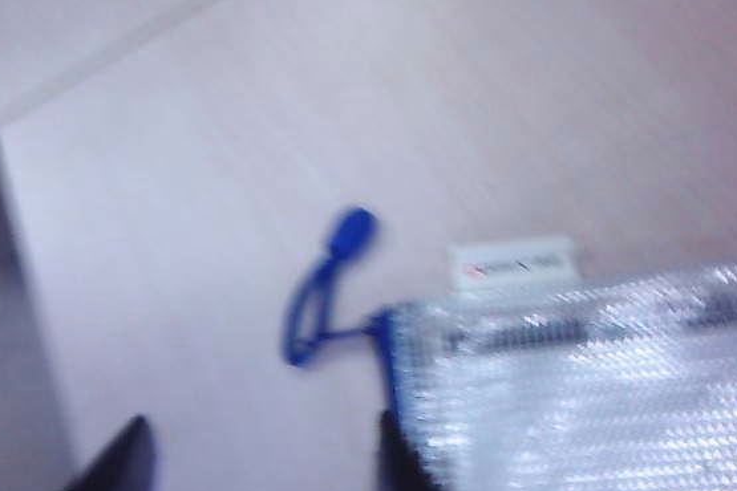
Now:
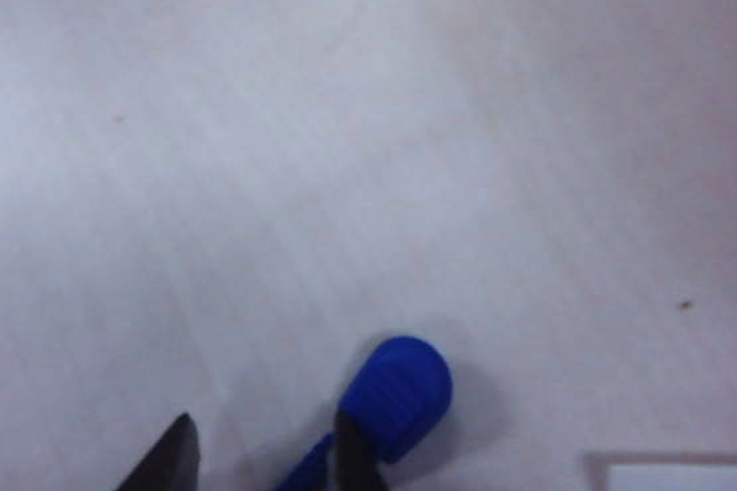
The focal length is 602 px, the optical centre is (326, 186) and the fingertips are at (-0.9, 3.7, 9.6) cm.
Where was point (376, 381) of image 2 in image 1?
[340, 228]
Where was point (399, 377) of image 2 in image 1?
[348, 225]
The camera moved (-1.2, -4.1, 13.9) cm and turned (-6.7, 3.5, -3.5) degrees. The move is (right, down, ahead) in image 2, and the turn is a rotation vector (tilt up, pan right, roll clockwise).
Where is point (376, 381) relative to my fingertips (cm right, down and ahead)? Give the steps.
In image 1: (340, 228)
Lens distortion: small
Corrected for the turn = (340, 228) rotated by (6.7, -3.5, 3.5) degrees = (303, 157)
Disparity in y = 157 − 381 = -224 px
Pixels from centre = 157 − 186 = -29 px
Depth = (focal length × move down − pixels from centre × move ahead) ÷ disparity = (602 × (-4.1) − (-29) × 13.9) ÷ (-224) = (-2468.2 − (-403.1)) ÷ (-224) = -2065.1 ÷ (-224) = 9.2 cm
Right of the camera = (x − centre x) × depth ÷ focal length = (376 − 326) × 9.2 ÷ 602 = 0.8 cm
Down from the camera = (y − centre y) × depth ÷ focal length = (381 − 186) × 9.2 ÷ 602 = 3.0 cm
From the fingertips = (right, down, depth) − fingertips = (0.8, 3.0, 9.2) − (-0.9, 3.7, 9.6) = (1.7, -0.7, -0.4) cm
Would the fingertips close on that exact spot? yes
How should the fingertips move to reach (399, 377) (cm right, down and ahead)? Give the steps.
In image 1: (348, 225)
Lens distortion: small
Corrected for the turn = (348, 225) rotated by (6.7, -3.5, 3.5) degrees = (311, 155)
Disparity in y = 155 − 377 = -222 px
Pixels from centre = 155 − 186 = -31 px
Depth = (focal length × move down − pixels from centre × move ahead) ÷ disparity = (602 × (-4.1) − (-31) × 13.9) ÷ (-222) = (-2468.2 − (-430.9)) ÷ (-222) = -2037.3 ÷ (-222) = 9.2 cm
Right of the camera = (x − centre x) × depth ÷ focal length = (399 − 326) × 9.2 ÷ 602 = 1.1 cm
Down from the camera = (y − centre y) × depth ÷ focal length = (377 − 186) × 9.2 ÷ 602 = 2.9 cm
From the fingertips = (right, down, depth) − fingertips = (1.1, 2.9, 9.2) − (-0.9, 3.7, 9.6) = (2.0, -0.8, -0.4) cm
Would the fingertips close on that exact spot? yes
